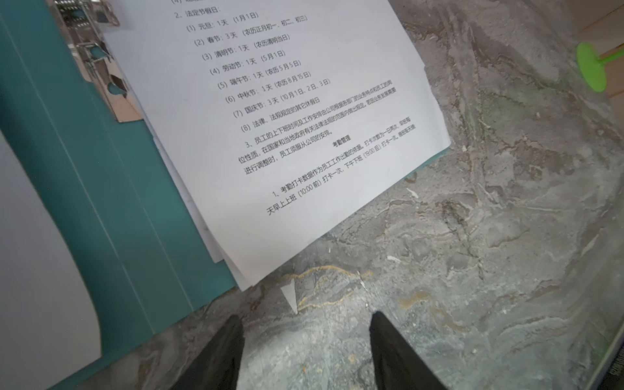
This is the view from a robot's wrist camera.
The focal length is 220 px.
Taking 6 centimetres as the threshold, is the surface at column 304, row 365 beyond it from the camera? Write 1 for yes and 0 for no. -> 1
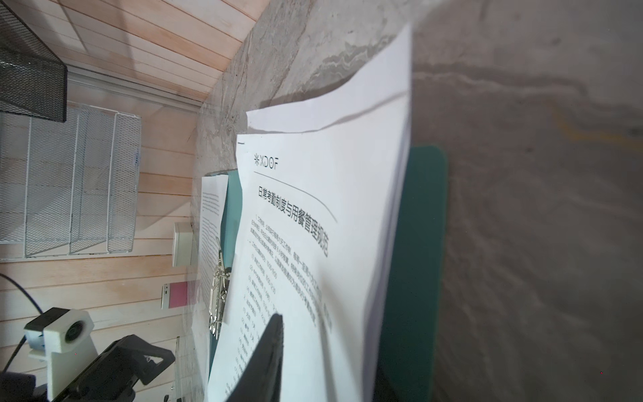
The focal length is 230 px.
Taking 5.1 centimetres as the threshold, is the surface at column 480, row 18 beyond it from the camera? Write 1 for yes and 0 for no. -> 1
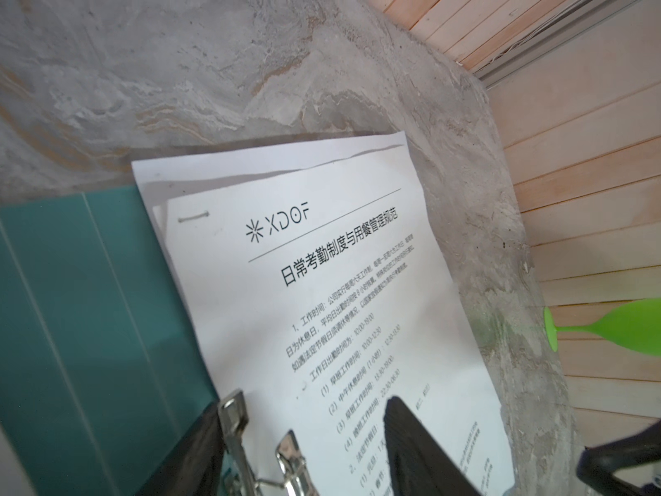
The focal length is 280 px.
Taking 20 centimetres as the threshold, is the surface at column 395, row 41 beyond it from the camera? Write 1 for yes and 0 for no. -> 1
